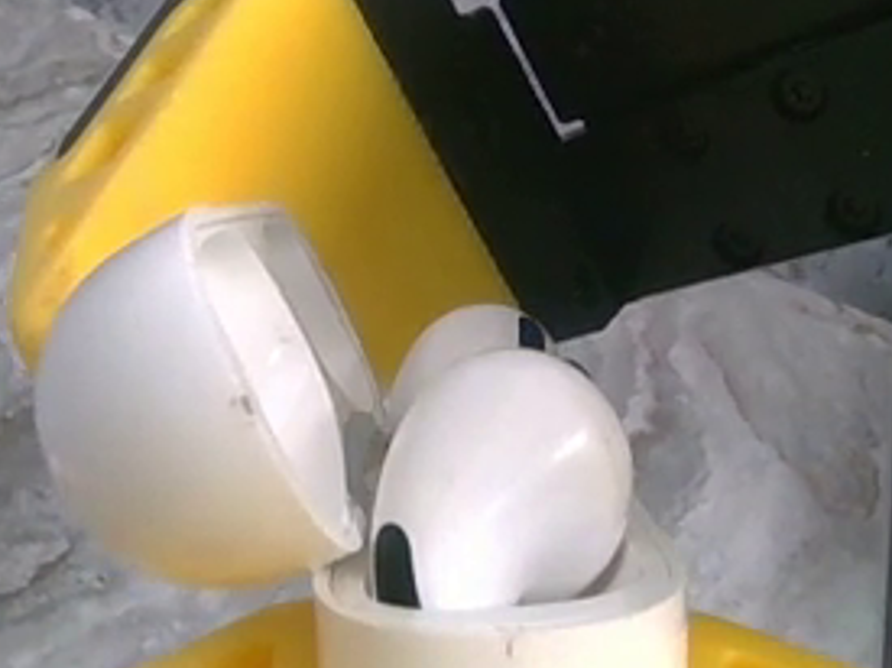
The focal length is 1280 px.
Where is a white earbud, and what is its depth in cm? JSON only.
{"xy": [507, 475], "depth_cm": 7.0}
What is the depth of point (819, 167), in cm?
14.6
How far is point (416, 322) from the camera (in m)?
0.14
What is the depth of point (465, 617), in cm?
6.6
